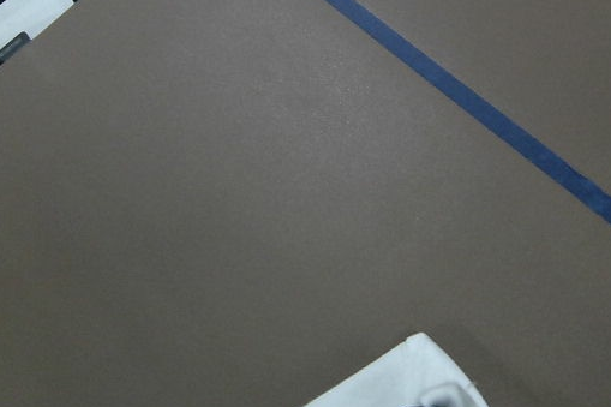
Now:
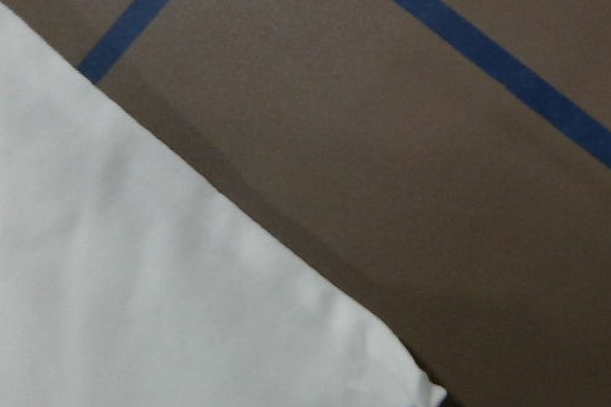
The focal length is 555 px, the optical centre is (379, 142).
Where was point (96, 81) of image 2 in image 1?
out of view
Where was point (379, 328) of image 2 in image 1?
out of view
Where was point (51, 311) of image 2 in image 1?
out of view
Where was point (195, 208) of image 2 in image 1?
out of view
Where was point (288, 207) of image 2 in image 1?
out of view
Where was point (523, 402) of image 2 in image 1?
out of view
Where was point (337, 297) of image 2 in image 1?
out of view
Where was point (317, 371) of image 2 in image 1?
out of view
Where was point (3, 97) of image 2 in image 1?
out of view
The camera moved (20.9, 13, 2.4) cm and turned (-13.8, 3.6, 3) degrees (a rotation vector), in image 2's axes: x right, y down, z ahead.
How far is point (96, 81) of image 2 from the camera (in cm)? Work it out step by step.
In image 1: out of view, so can't triangulate
Depth ≈ 19.2 cm
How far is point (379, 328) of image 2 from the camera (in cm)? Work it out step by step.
In image 1: out of view, so can't triangulate
Depth ≈ 16.7 cm
